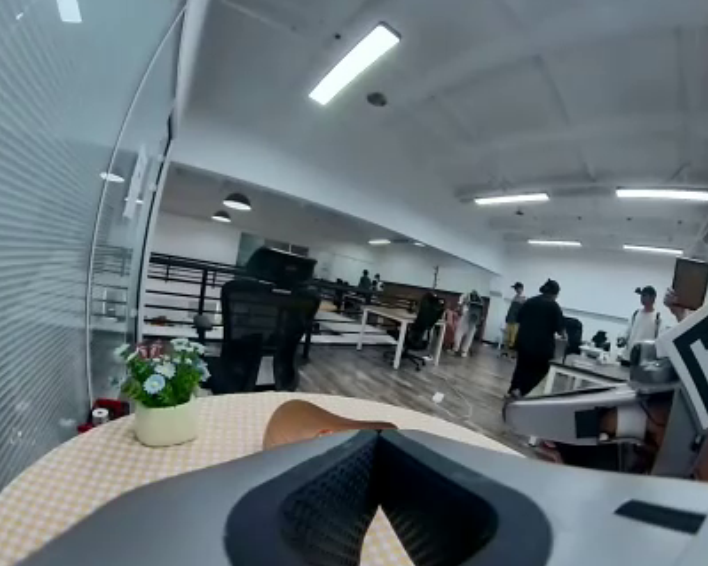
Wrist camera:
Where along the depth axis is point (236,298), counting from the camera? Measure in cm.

118

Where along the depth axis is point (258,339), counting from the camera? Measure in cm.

131

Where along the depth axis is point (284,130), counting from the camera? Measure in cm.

341

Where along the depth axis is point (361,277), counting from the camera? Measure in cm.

546

